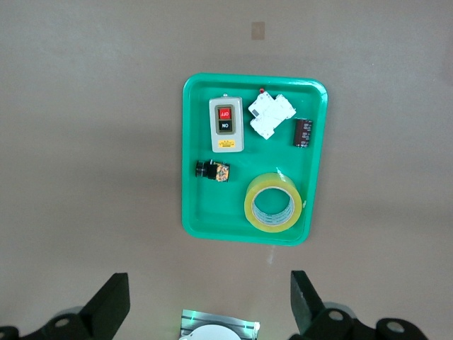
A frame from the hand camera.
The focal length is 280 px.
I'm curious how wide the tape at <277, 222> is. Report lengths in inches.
About 4.3 in.
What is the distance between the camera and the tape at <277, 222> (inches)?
About 21.5 in.
